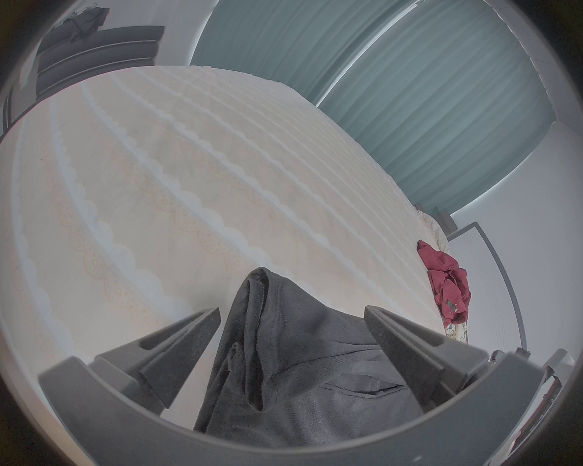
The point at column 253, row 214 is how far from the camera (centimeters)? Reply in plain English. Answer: It's roughly 16.9 cm from the lens.
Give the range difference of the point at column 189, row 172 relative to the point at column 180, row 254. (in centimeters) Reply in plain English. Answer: I'd say 3.8 cm.
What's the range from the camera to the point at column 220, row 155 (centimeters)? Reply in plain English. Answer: Looks like 18.4 cm.
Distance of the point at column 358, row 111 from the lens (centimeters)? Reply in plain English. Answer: It's roughly 106.5 cm from the lens.
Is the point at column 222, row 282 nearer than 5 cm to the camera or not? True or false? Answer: false
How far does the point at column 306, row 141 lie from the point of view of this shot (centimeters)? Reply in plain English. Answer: About 37.9 cm from the camera.
